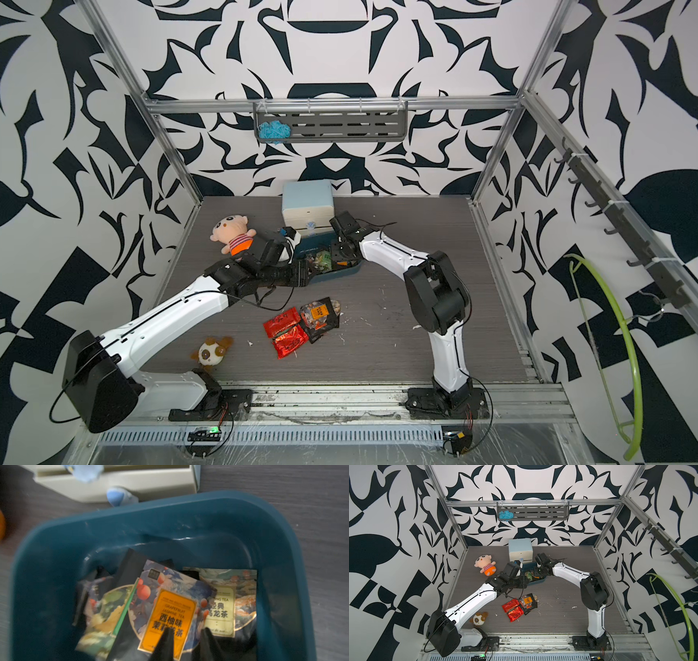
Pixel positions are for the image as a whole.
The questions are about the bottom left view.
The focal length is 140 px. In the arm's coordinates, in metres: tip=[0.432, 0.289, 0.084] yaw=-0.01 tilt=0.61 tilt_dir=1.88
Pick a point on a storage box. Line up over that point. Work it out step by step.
Storage box: pixel (277, 526)
Going straight down, the gripper lands at: (198, 621)
Offset right in the image ≈ 0.059 m
Offset up in the image ≈ 0.070 m
Image right, in the arm's axes = (cos(yaw), sin(yaw)) = (cos(-0.01), sin(-0.01)) = (1.000, -0.010)
Image up, in the arm's axes = (-sin(yaw), cos(yaw)) = (0.010, 1.000)
Move = offset right * image right + offset up * image up = 0.059 * (1.000, -0.010) + 0.070 * (0.010, 1.000) = (0.060, 0.069) m
Goal = tip + move = (0.432, 0.289) + (0.060, 0.069) = (0.492, 0.358) m
Distance to move = sqrt(0.060^2 + 0.069^2) = 0.091 m
Lined up already (within 0.02 m)? 0.091 >= 0.02, so no
